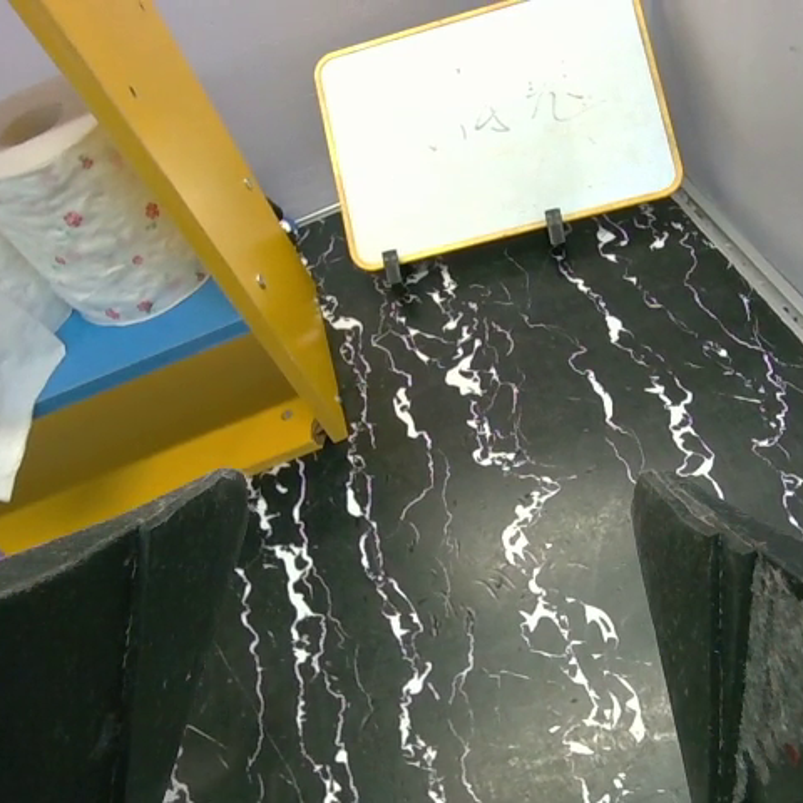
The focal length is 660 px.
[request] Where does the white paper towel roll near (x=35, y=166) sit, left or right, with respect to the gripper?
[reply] left
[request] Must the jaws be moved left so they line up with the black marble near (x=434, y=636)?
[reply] yes
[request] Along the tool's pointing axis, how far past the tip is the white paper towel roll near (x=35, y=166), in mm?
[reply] about 233mm
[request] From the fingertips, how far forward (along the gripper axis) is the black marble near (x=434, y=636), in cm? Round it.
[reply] about 7cm
